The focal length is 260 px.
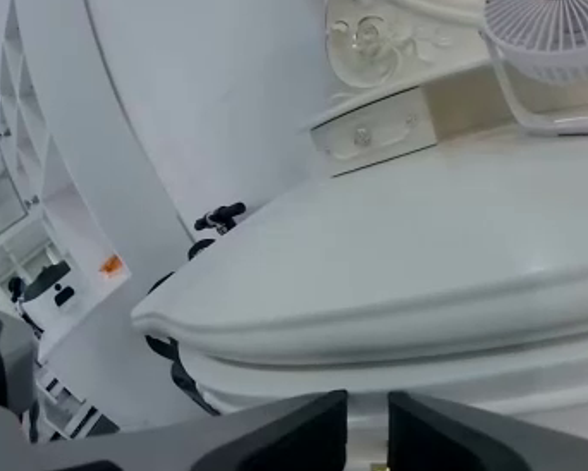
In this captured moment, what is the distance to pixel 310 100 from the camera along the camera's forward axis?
1.681 feet

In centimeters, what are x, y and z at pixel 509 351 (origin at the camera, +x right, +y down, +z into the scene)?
(7.1, 3.9, 6.2)

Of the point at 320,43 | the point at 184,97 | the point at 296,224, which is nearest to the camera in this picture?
the point at 296,224

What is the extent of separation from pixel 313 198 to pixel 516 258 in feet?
0.846

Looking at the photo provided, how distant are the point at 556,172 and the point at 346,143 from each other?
0.281m

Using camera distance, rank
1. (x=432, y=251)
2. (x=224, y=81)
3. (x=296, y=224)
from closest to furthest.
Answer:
(x=432, y=251), (x=296, y=224), (x=224, y=81)

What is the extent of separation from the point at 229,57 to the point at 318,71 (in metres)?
0.230

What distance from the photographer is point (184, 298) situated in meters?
0.208

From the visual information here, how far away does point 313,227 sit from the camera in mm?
194

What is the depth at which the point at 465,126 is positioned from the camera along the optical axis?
0.281 meters

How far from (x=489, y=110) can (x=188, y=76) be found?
69.0 cm

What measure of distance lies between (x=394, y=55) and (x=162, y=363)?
937 millimetres

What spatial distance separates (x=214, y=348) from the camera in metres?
0.140

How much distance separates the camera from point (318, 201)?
27.5 centimetres

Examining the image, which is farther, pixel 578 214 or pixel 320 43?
pixel 320 43

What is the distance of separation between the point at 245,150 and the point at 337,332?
634 mm

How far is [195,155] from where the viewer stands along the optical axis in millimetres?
755

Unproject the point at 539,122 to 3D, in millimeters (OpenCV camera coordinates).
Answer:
(197, -107, 151)

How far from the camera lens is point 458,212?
0.115 meters

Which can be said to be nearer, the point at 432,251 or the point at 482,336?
the point at 482,336

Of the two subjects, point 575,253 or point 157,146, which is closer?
point 575,253

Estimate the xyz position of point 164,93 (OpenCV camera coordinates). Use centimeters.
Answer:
(-38.2, -39.8, 71.0)

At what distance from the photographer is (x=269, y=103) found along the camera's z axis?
565 millimetres
